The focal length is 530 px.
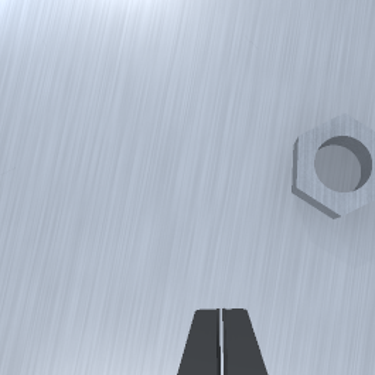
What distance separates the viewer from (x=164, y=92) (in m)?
0.251

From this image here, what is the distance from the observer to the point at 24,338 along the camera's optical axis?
24.4 cm

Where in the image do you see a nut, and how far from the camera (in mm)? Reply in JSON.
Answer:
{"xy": [367, 157], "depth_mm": 224}

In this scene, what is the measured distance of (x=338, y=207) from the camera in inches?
8.55

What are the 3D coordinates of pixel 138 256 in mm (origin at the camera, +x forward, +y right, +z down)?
(243, -22, 31)

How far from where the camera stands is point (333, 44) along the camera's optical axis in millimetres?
246

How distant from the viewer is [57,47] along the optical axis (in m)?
0.259

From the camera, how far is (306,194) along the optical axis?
22.0 cm

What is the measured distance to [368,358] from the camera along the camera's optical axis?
8.99 inches

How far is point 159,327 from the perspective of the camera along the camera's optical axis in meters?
0.238
